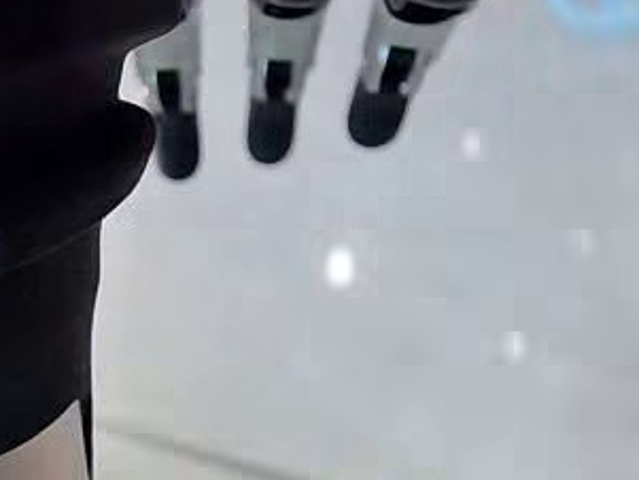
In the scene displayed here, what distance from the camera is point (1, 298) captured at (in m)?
0.060

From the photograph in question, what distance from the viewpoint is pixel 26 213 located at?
0.054m

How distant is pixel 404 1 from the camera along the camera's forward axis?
0.397 feet

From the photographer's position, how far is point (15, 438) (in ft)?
0.228

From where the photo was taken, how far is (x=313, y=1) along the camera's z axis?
12.5 centimetres

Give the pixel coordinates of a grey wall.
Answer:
[584,366]

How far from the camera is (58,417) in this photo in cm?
7.3

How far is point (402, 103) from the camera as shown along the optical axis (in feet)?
0.591

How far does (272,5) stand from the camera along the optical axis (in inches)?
5.17

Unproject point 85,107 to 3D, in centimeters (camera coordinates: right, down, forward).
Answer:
(-2.2, -1.2, 5.7)
